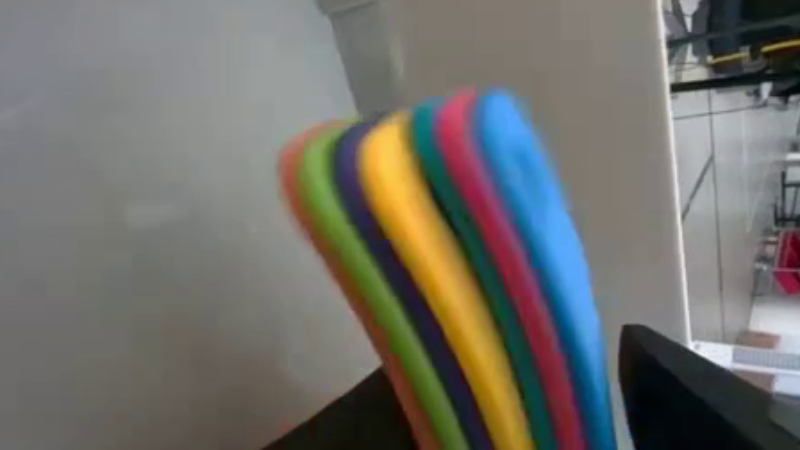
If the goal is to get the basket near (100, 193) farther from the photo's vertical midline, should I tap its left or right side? right
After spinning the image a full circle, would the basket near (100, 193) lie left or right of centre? left
